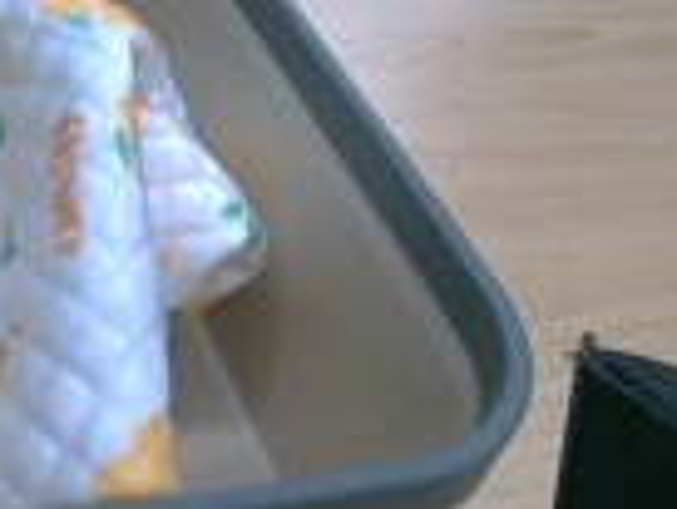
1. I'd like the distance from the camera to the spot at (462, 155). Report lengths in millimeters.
409 millimeters
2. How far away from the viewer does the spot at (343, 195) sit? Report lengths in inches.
9.5 inches
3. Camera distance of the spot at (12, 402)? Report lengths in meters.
0.181 meters
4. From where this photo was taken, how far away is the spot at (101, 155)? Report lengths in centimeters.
19.9 centimeters
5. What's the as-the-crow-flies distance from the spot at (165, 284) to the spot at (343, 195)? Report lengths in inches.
1.7 inches
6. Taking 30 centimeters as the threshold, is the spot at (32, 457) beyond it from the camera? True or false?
False
